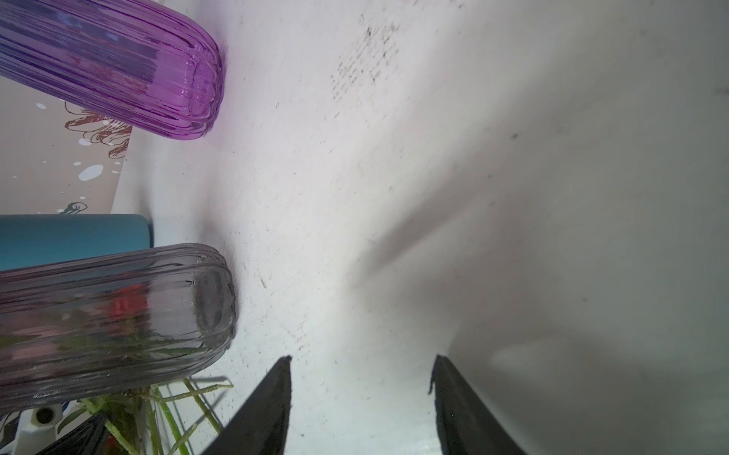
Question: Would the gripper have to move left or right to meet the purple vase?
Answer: Left.

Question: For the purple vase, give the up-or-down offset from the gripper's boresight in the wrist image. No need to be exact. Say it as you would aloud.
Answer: Up: one hundred seven millimetres.

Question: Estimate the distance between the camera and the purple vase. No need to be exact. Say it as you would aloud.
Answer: Two hundred three millimetres.

